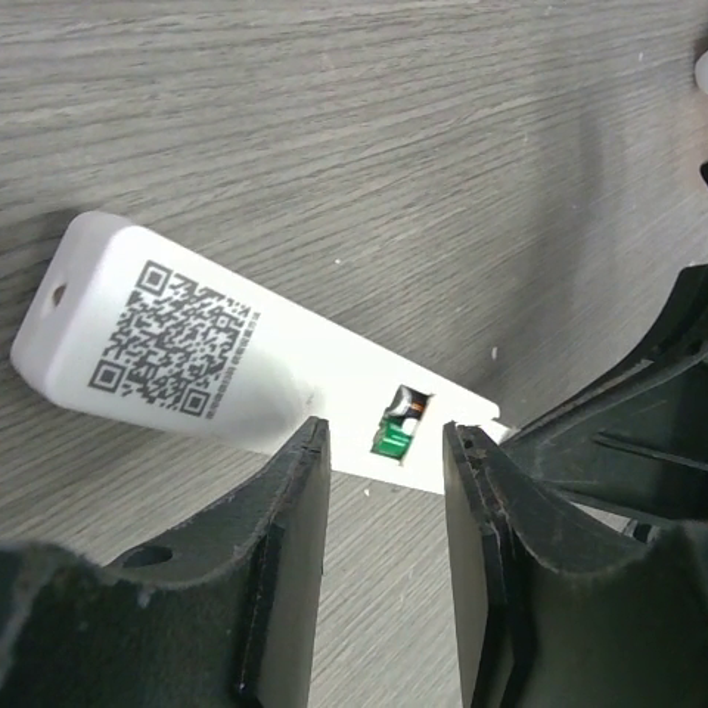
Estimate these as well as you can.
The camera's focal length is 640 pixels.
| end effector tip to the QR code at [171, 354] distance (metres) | 0.05 |
